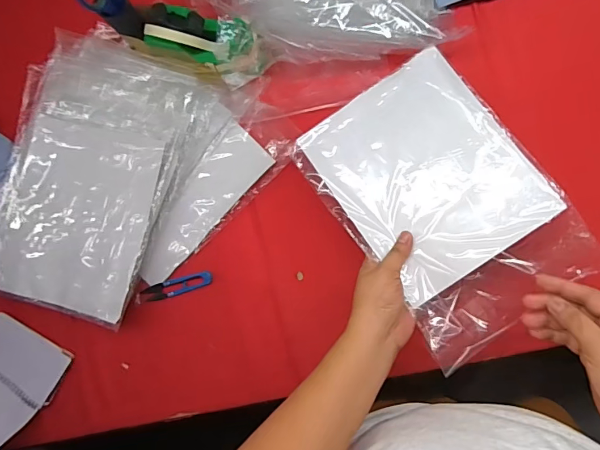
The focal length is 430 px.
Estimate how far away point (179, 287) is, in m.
0.612
